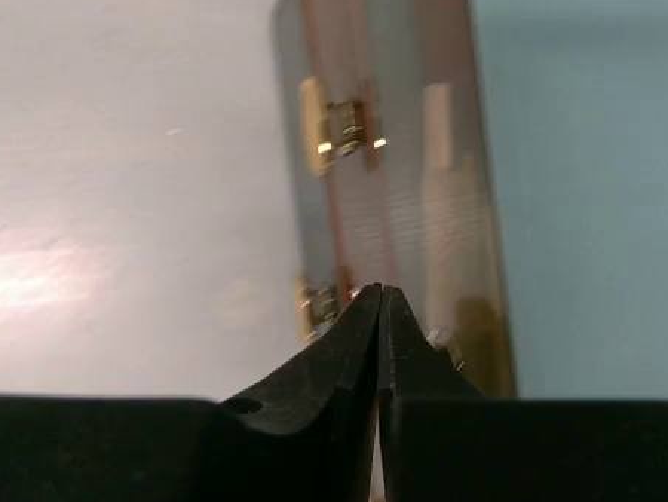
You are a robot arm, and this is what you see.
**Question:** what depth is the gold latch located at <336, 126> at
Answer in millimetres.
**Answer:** 214 millimeters

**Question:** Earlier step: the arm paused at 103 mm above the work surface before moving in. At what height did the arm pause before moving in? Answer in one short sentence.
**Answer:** It paused at 103 mm above the work surface.

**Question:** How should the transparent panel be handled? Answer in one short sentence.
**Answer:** Grip it gently by its edges so it doesn't get scratched or cracked.

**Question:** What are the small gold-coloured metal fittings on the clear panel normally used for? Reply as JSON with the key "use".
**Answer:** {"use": "joining or fastening parts so they can open and close"}

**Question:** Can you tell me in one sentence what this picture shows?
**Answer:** A blurry close-up shows a dark gripper in front of a clear, glossy object with gold metal fittings, with a pale surface on the left and a light blue one on the right.

